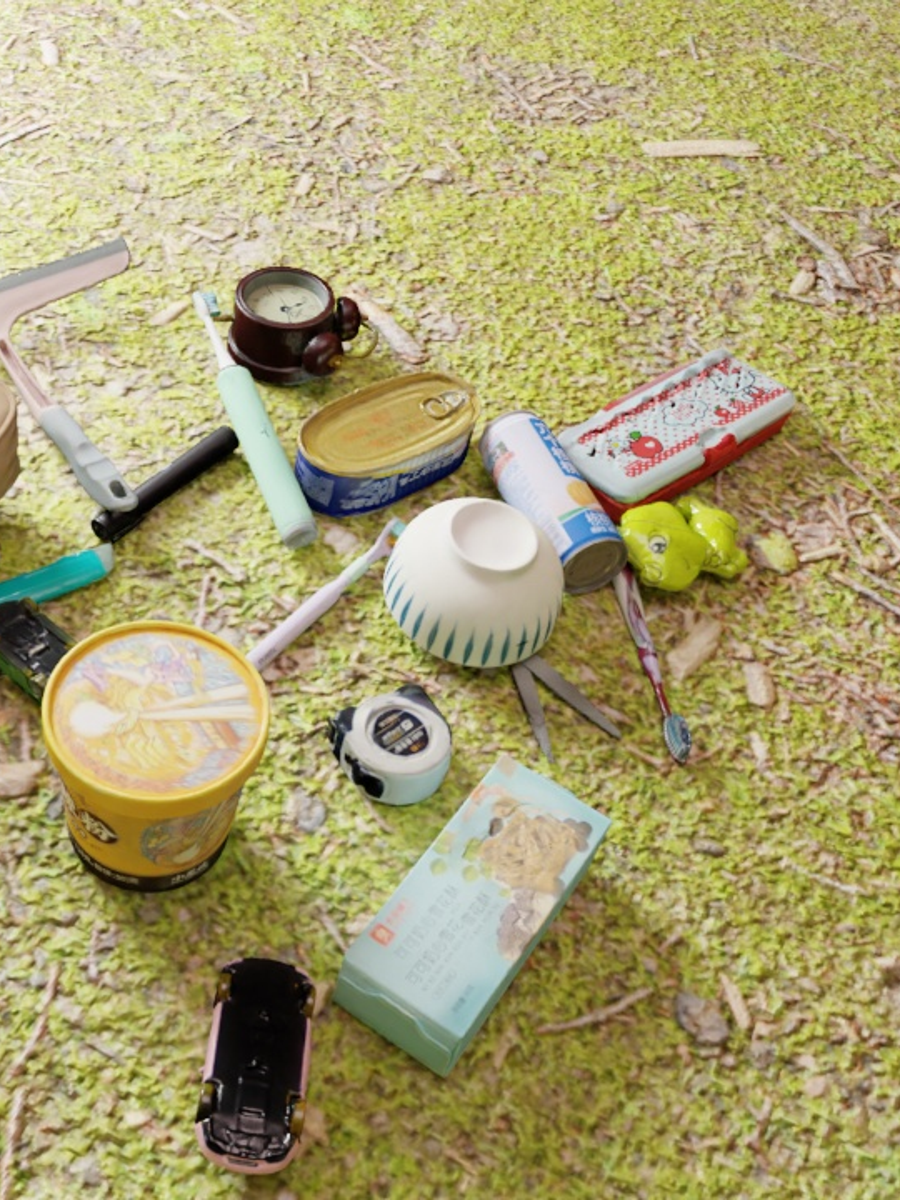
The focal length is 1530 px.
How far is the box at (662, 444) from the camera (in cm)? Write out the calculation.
Edge pixels: (590, 487), (779, 382)
Actual span parallel to the image plane ≈ 15.9 cm
Span in pixels = √((779 − 590)² + (487 − 382)²) = 216 px
Depth = focal length × actual span ÷ span in pixels = 1530 × 15.9 ÷ 216 = 112.6 cm
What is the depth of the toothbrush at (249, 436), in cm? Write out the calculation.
Edge pixels: (196, 294), (304, 546)
Actual span parallel to the image plane ≈ 19.2 cm
Span in pixels = √((304 − 196)² + (546 − 294)²) = 274 px
Depth = focal length × actual span ÷ span in pixels = 1530 × 19.2 ÷ 274 = 107.2 cm
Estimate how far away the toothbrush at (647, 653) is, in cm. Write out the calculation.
Edge pixels: (622, 570), (686, 762)
Actual span parallel to the image plane ≈ 13.4 cm
Span in pixels = √((686 − 622)² + (762 − 570)²) = 202 px
Depth = focal length × actual span ÷ span in pixels = 1530 × 13.4 ÷ 202 = 101.5 cm
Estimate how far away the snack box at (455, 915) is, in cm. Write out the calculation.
Edge pixels: (555, 781), (380, 1035)
Actual span parallel to the image plane ≈ 16.9 cm
Span in pixels = √((555 − 380)² + (1035 − 781)²) = 308 px
Depth = focal length × actual span ÷ span in pixels = 1530 × 16.9 ÷ 308 = 84.0 cm
